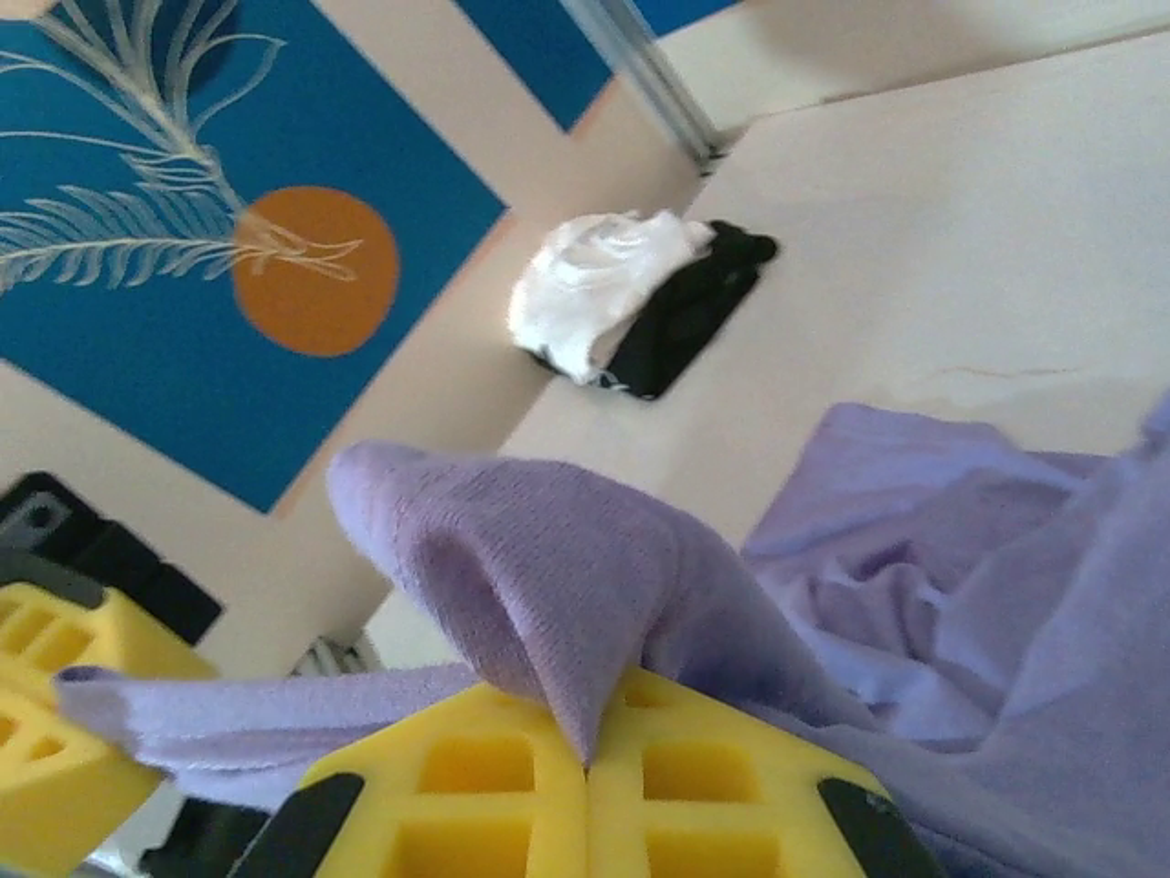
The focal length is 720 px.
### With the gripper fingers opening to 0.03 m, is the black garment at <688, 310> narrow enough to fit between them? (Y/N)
N.

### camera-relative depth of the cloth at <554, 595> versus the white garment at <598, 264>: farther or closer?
Closer.

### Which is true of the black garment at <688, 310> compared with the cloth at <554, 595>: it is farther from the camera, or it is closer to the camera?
Farther.

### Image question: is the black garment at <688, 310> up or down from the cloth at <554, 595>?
Up.

